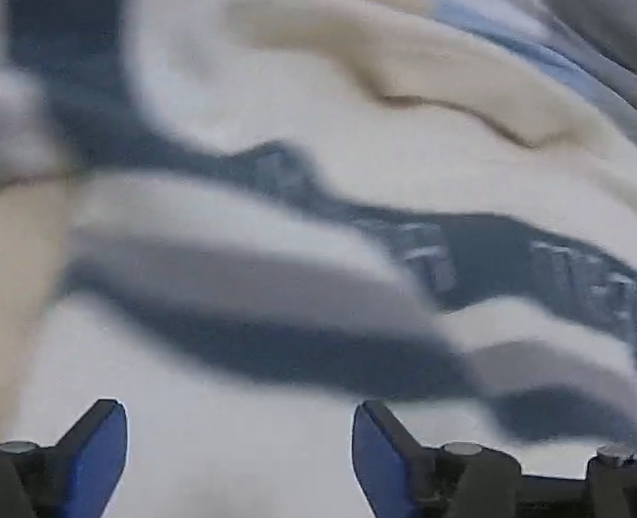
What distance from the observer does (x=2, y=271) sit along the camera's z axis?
287 mm

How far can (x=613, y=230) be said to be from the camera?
0.478 m

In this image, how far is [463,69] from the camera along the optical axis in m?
0.514

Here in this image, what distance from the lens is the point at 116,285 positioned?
0.288 metres

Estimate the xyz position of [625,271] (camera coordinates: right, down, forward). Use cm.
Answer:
(20.3, 0.9, 42.8)

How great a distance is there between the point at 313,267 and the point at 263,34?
22.5 centimetres

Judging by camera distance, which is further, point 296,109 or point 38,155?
point 296,109

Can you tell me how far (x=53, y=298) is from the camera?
279mm

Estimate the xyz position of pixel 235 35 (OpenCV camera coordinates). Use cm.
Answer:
(-5.4, -14.9, 44.6)

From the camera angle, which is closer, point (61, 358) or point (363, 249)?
point (61, 358)

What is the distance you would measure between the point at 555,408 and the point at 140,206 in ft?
0.695

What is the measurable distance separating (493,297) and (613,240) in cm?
16.2

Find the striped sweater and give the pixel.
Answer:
(336,193)

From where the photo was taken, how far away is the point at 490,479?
0.313 ft

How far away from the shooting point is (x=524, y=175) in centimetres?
50.2

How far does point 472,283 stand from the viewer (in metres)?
0.364

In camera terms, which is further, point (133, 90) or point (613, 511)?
point (133, 90)

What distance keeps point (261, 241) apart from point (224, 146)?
4.71 inches
